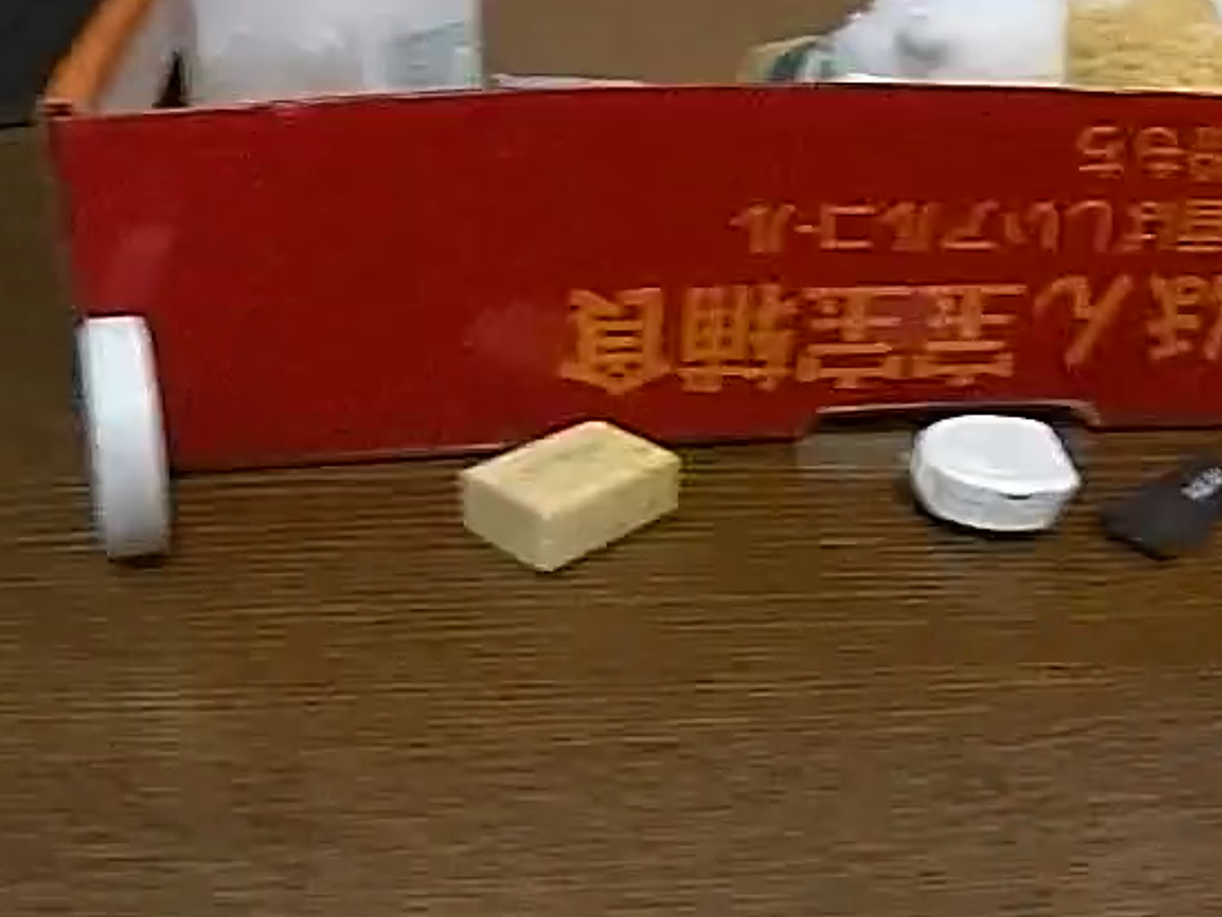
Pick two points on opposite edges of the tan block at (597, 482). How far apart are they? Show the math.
Actual span: about 3.6 cm
Opposite edges: (475, 537), (668, 451)
Span in pixels = sqrt((668 - 475)^2 + (537 - 451)^2) = 211 px
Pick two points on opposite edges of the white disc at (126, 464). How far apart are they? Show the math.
Actual span: about 4.0 cm
Opposite edges: (110, 315), (137, 561)
Span in pixels = sqrt((137 - 110)^2 + (561 - 315)^2) = 247 px
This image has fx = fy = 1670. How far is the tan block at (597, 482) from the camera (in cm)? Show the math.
Depth = focal length * actual span / span in pixels = 1670 * 3.6 / 211 = 28.5 cm
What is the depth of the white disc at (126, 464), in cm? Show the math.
Depth = focal length * actual span / span in pixels = 1670 * 4.0 / 247 = 27.0 cm
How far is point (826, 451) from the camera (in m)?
0.304
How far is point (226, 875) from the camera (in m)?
0.212
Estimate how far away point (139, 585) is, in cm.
27.3
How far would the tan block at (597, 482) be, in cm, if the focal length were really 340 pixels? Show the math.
Depth = focal length * actual span / span in pixels = 340 * 3.6 / 211 = 5.8 cm
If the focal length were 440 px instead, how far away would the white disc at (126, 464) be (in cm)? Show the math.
Depth = focal length * actual span / span in pixels = 440 * 4.0 / 247 = 7.1 cm
